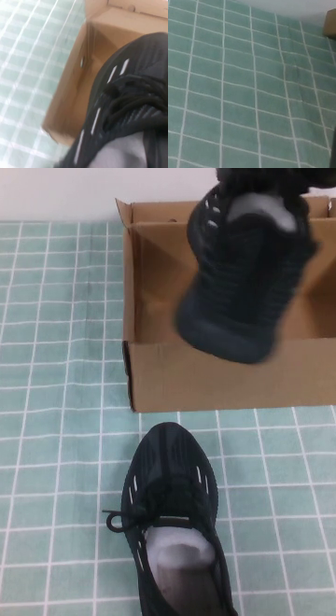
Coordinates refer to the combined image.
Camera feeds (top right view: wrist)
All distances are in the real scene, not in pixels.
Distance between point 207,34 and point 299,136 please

approximately 22.0 cm

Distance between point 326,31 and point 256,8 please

approximately 12.7 cm

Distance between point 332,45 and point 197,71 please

approximately 28.1 cm

